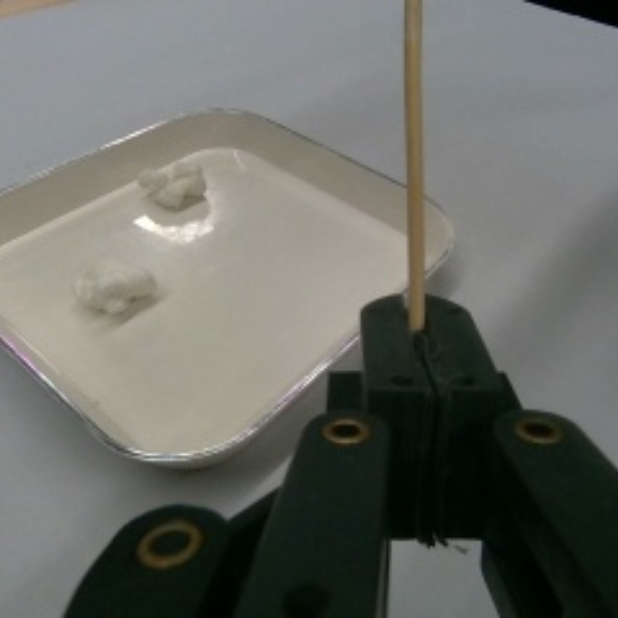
1. How far should the jaws open to grab the white cotton wad at pixel x=112, y=284? Round it. Write numbers in words.
two centimetres
2. So how far away from us is the white tray in this picture? Round it. Write numbers in words.
eighteen centimetres
3. What depth would a depth sensor at the camera report for the white cotton wad at pixel x=112, y=284? Round it. Write numbers in words.
nineteen centimetres
